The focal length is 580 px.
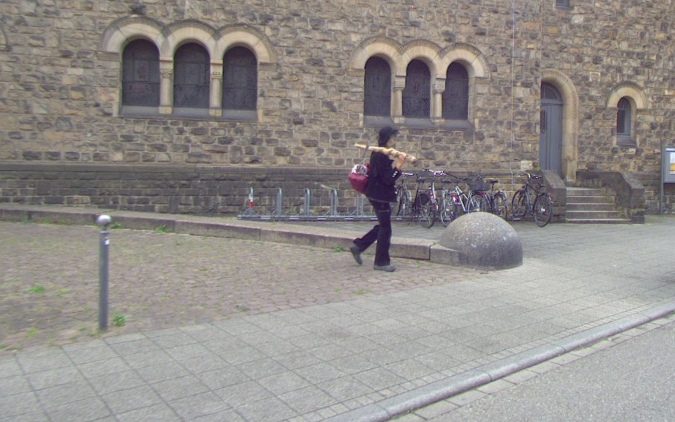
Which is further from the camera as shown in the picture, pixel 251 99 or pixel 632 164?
pixel 632 164

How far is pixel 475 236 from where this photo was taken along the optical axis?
27.0ft

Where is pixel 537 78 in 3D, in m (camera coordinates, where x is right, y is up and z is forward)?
(5.12, 3.24, 14.24)

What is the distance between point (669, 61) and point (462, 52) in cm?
728

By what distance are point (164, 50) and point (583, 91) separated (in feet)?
36.5

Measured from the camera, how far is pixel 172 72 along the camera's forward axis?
12.8m

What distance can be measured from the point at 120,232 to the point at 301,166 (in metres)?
4.64

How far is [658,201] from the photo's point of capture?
643 inches

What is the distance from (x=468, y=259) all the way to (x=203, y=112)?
7.19m

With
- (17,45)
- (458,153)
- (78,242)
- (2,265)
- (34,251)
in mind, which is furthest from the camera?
(458,153)

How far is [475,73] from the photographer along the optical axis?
551 inches

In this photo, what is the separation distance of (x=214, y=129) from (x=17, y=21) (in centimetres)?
426

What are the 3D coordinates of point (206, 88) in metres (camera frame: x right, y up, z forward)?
(-2.90, 2.64, 13.00)

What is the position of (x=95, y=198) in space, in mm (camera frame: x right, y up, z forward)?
(-4925, 265, 12274)

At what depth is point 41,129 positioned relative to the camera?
39.5ft

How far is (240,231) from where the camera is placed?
947 centimetres

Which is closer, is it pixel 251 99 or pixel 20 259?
pixel 20 259

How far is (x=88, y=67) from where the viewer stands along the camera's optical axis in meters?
12.1

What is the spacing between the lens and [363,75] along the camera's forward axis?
13.5 meters

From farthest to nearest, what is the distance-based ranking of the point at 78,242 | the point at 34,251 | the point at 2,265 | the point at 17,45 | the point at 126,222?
the point at 17,45
the point at 126,222
the point at 78,242
the point at 34,251
the point at 2,265

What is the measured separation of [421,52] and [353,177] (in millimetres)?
7059

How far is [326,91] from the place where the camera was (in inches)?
520

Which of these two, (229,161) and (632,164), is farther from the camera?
(632,164)
